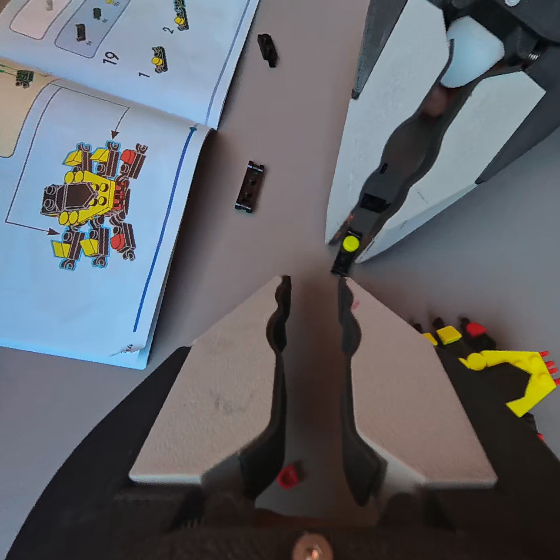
The spot at column 199, row 254 is more remote from the camera than the spot at column 208, row 490 by 10.7 cm.
Given the spot at column 338, row 47 and the spot at column 475, row 180, the farther one from the lens is the spot at column 338, row 47.
The estimated depth of the spot at column 471, row 137 from the camera is 14.7 cm.
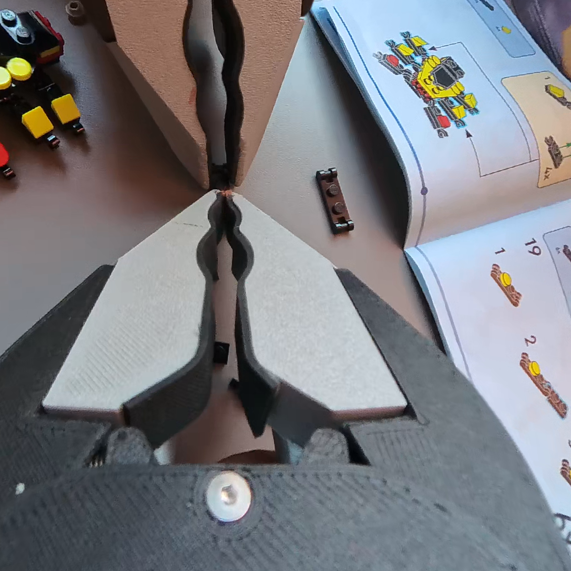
The spot at column 419, row 96 is more remote from the camera than the spot at column 117, row 323 by 8.9 cm.
Given the spot at column 546, row 477 and the spot at column 390, row 520, the farther one from the lens is the spot at column 546, row 477.
The estimated depth of the spot at column 412, row 305 from the camera is 17.8 cm.
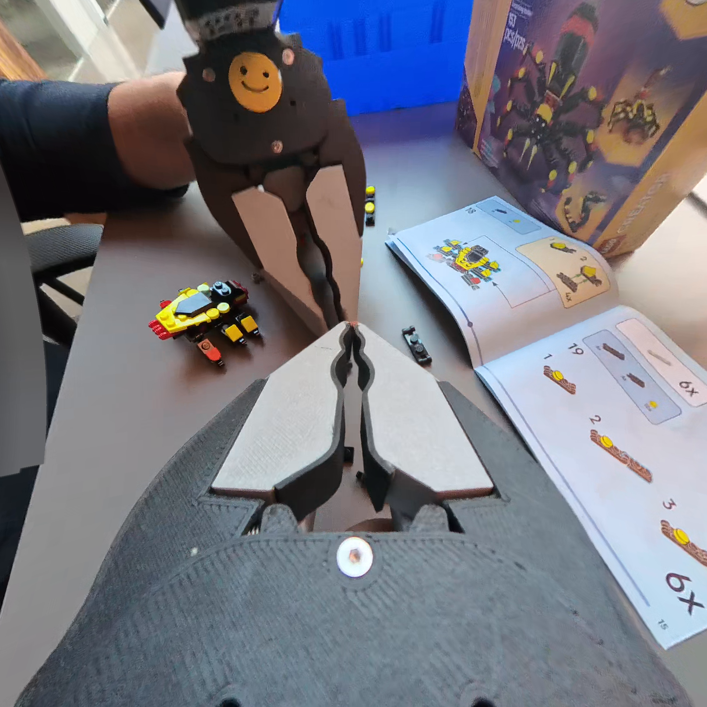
Given the spot at column 77, row 210 and the spot at column 501, row 158, the farther one from the lens is the spot at column 77, row 210.
The estimated depth of the spot at column 641, row 540 from the camera is 13.3 cm.
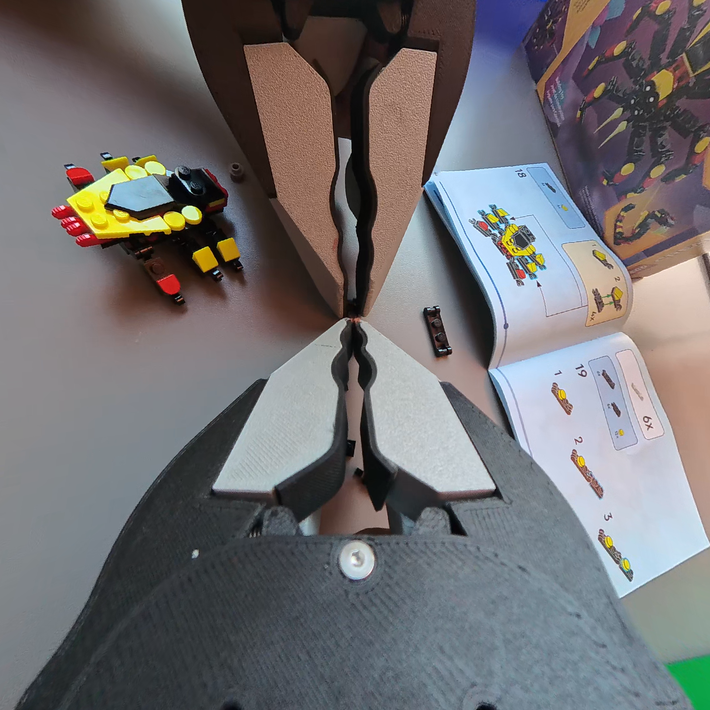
Given the spot at column 470, row 118 and the spot at column 330, row 135, the farther one from the lens is the spot at column 470, row 118.
The estimated depth of the spot at column 638, row 559 from the camera is 16.6 cm.
